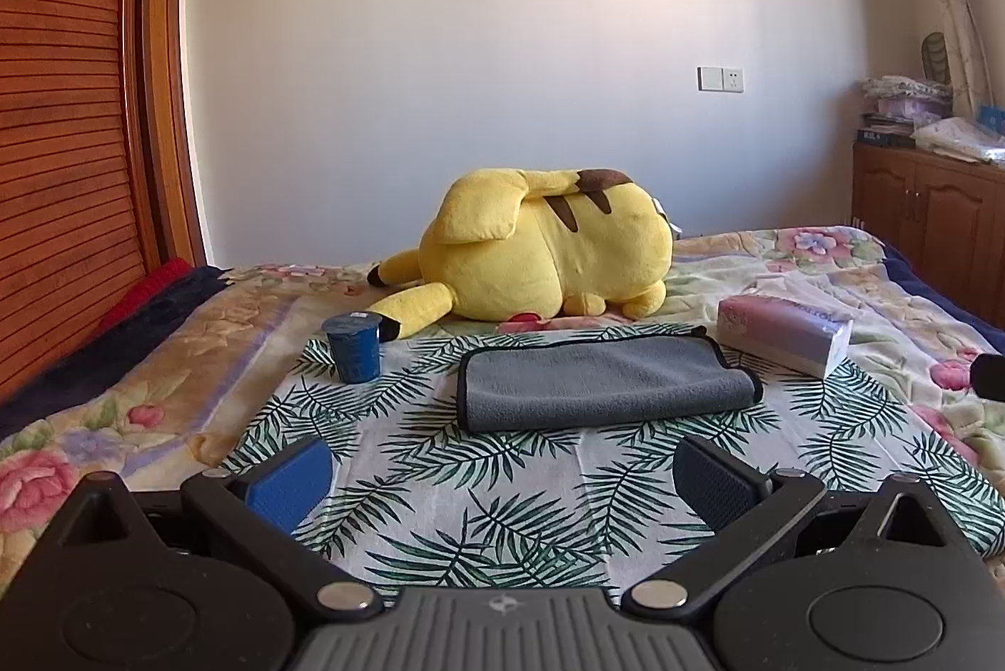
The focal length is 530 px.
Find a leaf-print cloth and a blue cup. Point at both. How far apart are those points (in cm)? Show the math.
Leaf-print cloth: at (502, 508), depth ≈ 36.5 cm
Blue cup: at (353, 347), depth ≈ 54.6 cm
Offset in the image plane ≈ 19.0 cm
Depth offset = 54.6 - 36.5 = 18.1 cm
Distance = sqrt(offset in the image plane^2 + depth offset^2) = sqrt(19.0^2 + 18.1^2) = 26.2 cm
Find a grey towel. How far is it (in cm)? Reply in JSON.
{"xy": [602, 381], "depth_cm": 52.1}
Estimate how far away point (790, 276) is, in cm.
86.8
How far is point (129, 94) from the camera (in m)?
0.678
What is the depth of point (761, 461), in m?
0.388
